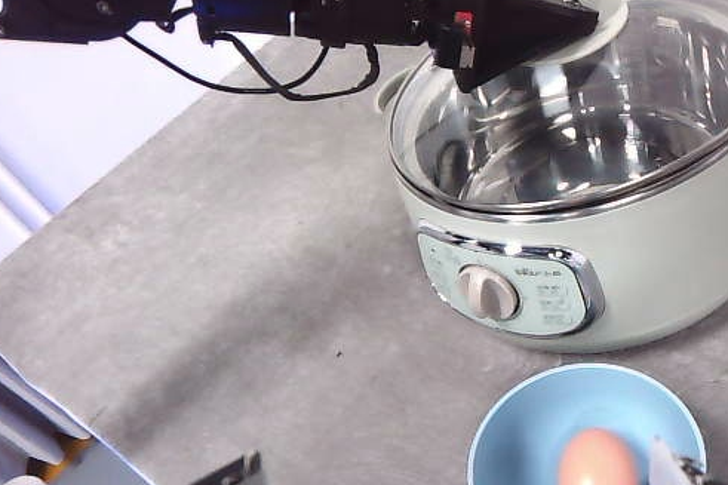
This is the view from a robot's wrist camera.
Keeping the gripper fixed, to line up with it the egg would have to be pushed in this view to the left.
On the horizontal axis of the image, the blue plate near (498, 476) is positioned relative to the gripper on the right.
